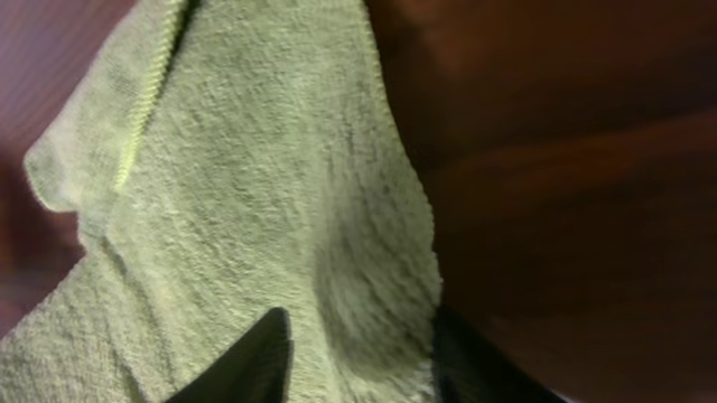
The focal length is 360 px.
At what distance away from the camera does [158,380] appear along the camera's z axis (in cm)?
14.8

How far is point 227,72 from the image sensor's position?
0.10 m

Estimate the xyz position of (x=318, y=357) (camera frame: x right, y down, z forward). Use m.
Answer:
(-0.011, 0.046, 0.106)

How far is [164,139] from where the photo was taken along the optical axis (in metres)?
0.12

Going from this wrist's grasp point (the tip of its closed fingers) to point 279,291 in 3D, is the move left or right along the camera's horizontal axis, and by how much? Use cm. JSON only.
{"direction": "left", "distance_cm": 2.3}

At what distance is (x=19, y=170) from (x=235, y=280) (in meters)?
0.21

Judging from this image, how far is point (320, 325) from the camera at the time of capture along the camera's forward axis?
0.338 ft

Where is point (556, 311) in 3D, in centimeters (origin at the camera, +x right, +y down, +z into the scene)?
(4.4, 2.4, 7.9)

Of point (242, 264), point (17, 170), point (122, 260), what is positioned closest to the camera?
point (242, 264)

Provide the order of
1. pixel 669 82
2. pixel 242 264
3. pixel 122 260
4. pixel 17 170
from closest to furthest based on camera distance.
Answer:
pixel 669 82
pixel 242 264
pixel 122 260
pixel 17 170

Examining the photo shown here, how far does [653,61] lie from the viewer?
0.06 m

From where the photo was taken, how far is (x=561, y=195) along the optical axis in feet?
0.24

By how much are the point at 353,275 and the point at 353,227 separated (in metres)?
0.01

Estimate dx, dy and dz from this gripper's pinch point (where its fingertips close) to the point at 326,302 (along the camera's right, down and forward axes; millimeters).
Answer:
(-8, -6, 5)

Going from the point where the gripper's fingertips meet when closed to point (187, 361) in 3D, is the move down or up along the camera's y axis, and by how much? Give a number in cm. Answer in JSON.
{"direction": "down", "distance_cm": 2.6}

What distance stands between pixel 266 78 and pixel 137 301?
4.35 inches

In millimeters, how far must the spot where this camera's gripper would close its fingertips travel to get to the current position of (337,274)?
16

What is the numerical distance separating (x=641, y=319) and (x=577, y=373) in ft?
0.06

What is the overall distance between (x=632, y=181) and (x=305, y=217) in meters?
0.07

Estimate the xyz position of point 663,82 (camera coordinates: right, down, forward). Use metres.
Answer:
(0.054, -0.020, 0.063)

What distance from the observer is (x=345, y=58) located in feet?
0.29

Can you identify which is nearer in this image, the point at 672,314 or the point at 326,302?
the point at 672,314

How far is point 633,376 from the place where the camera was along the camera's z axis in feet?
0.24

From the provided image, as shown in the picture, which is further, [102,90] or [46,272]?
[46,272]

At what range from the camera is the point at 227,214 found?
113mm

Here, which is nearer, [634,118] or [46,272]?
[634,118]
